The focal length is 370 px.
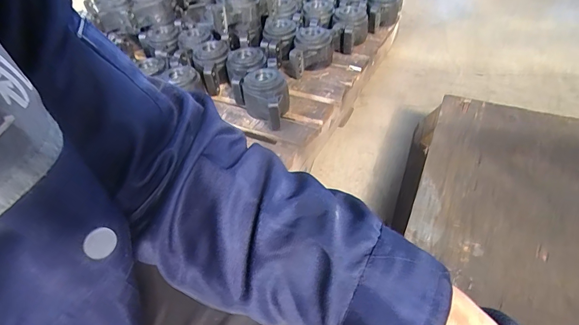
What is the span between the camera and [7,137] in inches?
5.90

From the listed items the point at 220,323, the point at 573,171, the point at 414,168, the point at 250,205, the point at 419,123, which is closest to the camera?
the point at 250,205

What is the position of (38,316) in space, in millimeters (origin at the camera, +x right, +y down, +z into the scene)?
(-112, 69, 167)

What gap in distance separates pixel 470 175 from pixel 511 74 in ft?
2.196

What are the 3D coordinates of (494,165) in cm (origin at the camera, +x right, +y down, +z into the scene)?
(43.8, 0.7, 79.7)

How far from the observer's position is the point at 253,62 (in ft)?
3.430

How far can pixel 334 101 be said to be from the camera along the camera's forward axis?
3.386ft

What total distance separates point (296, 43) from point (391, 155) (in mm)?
444

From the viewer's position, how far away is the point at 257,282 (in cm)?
21.9

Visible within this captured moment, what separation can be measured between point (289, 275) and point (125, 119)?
13.3 centimetres

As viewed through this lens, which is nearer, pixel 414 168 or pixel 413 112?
pixel 414 168

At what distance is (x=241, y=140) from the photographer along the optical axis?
28.3 cm

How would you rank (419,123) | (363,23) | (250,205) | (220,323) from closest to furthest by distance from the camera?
(250,205) < (220,323) < (419,123) < (363,23)

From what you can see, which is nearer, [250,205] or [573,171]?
[250,205]

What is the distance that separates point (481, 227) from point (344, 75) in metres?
0.595

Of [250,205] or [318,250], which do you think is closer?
[318,250]

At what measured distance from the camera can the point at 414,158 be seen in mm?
951

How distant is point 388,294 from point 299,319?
62mm

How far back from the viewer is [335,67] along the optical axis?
1.152 m

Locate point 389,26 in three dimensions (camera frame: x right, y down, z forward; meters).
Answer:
(0.359, -0.488, 1.339)

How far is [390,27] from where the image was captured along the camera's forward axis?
4.392ft

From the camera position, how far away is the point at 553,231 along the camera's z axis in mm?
673

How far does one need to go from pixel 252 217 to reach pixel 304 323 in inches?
2.85
